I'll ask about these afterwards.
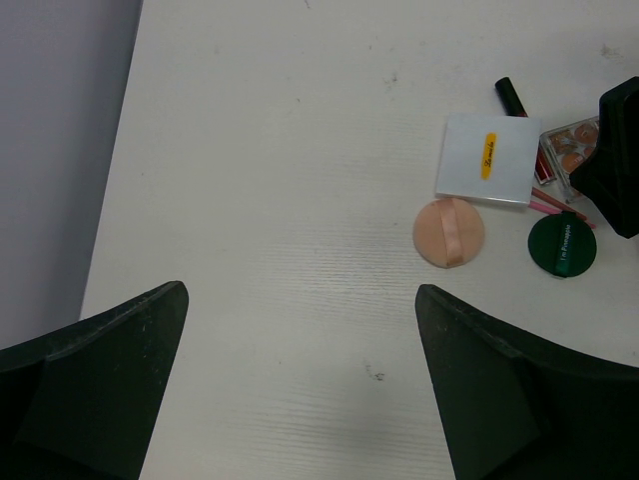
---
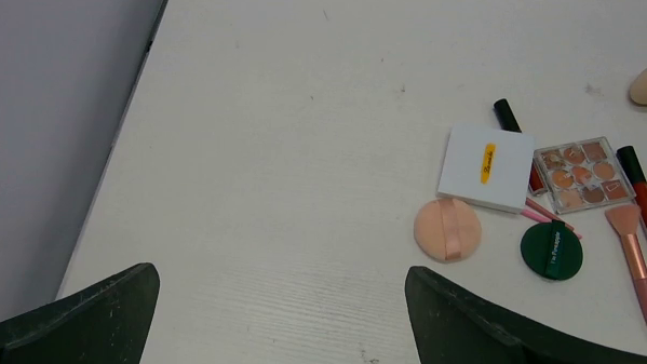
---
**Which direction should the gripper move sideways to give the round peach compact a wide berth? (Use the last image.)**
Left.

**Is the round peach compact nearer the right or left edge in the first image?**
Right.

